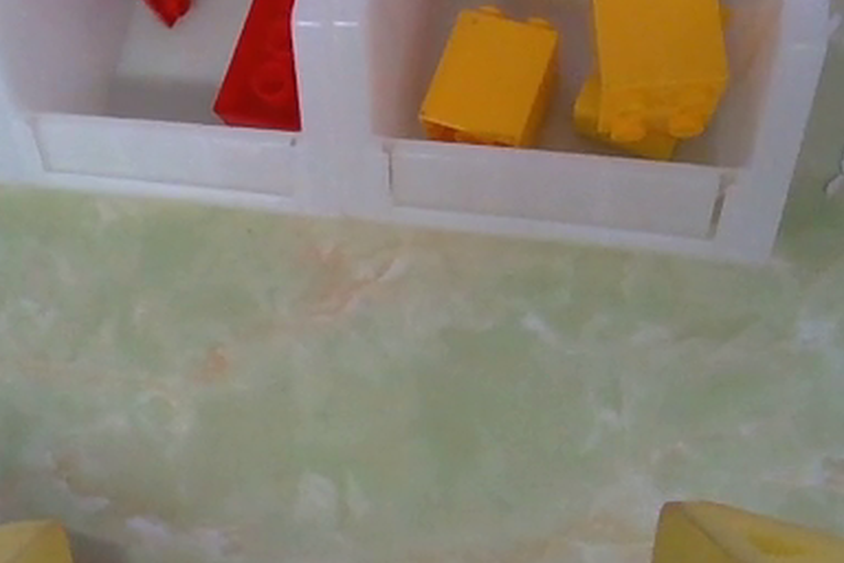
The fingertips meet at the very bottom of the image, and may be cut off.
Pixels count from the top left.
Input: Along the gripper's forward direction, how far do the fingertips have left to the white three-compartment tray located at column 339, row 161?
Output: 0.167 meters
